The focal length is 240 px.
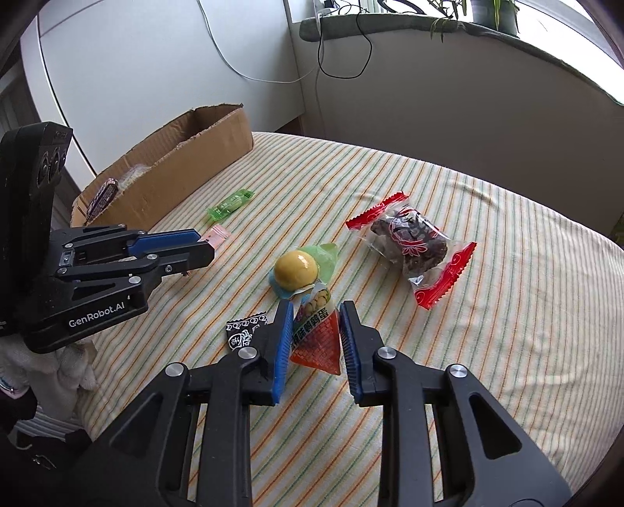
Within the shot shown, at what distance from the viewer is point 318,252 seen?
0.557ft

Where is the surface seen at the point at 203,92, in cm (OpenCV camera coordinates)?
(-24.0, -33.6, 40.5)

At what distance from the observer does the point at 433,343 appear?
12.2cm

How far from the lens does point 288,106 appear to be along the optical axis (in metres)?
0.641

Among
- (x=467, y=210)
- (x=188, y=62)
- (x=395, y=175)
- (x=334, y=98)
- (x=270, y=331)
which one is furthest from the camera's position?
(x=334, y=98)

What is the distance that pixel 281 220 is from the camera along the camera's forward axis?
8.06 inches

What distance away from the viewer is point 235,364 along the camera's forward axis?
70mm

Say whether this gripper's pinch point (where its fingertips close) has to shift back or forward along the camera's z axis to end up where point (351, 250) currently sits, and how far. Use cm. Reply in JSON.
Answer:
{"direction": "forward", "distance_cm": 4.5}

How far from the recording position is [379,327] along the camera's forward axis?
13.6 cm

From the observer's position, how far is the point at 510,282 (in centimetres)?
13.2

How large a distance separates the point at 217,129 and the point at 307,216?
0.513 ft

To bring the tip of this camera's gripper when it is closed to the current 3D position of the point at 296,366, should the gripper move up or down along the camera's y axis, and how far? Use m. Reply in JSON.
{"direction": "down", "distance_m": 0.033}

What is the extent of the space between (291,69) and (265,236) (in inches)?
25.36

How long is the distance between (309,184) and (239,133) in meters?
0.127

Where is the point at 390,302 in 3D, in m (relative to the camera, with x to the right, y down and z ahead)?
(0.049, 0.036, 0.144)

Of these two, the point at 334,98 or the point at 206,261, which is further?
the point at 334,98

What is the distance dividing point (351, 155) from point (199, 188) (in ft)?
0.607

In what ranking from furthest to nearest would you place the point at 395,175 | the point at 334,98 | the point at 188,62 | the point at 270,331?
the point at 334,98 > the point at 188,62 > the point at 395,175 > the point at 270,331

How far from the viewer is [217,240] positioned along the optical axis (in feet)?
0.645

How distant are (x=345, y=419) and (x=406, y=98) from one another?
0.646m

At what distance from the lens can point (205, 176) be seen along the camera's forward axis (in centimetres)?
26.3

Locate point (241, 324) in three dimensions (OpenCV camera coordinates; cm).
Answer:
(-4.6, 5.0, 14.5)

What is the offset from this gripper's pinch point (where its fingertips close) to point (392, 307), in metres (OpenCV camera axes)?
(0.048, 0.002, 0.013)

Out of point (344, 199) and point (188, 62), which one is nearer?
point (344, 199)

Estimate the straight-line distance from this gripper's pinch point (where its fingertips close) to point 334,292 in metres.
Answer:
0.030

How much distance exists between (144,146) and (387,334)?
42.4 cm

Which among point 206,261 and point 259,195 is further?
point 259,195
